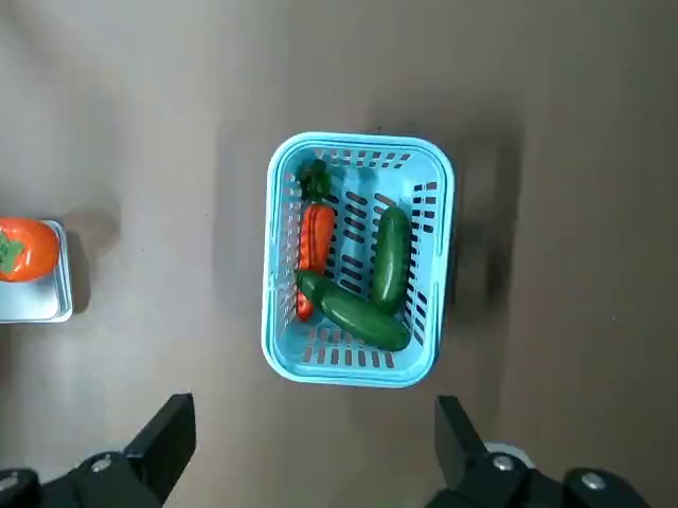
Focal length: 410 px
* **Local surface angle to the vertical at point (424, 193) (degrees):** 5°
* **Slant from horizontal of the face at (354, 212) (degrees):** 1°
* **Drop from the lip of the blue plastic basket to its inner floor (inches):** 6.3 in
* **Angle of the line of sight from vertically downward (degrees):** 7°
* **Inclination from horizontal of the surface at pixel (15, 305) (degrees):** 2°
